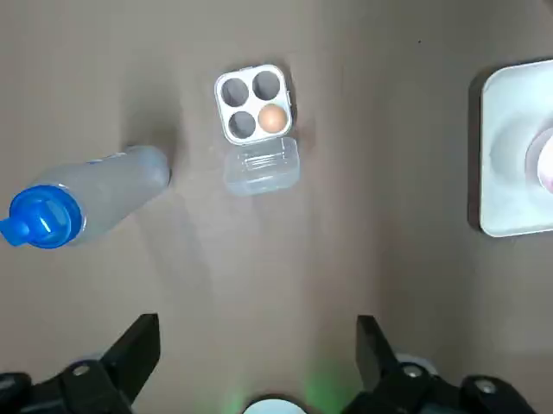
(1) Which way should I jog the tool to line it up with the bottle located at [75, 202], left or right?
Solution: I'm going with left.
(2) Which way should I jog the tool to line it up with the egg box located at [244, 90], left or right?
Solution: I'm going with left.
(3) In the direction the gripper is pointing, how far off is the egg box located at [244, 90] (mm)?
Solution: 366 mm from the fingertips.
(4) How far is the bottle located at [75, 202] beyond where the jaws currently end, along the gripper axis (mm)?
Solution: About 177 mm.
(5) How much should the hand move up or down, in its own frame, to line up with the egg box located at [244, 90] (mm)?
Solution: It's 185 mm up.
